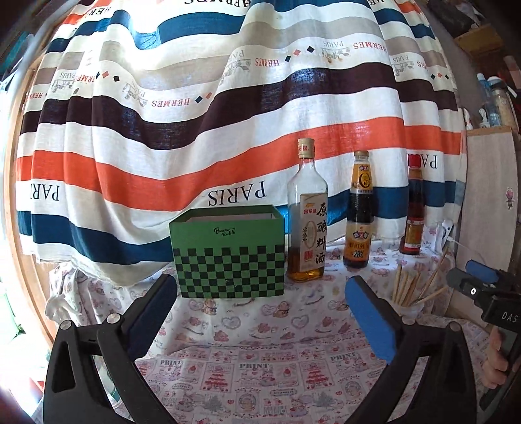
> If the red-capped bottle near (414, 212) and the cooking wine bottle near (308, 215) were packed into a tray keeping their left-to-right order from the photo, which end would the cooking wine bottle near (308, 215) go in, left or right?
A) left
B) right
A) left
> Suppose a toy car drives from the red-capped bottle near (414, 212) straight to the photo's right side. Does it have to cross the middle of the photo?
A) no
B) yes
A) no
> Which half of a non-mirrored copy of this photo contains the dark sauce bottle near (360, 212), left or right?
A) left
B) right
B) right
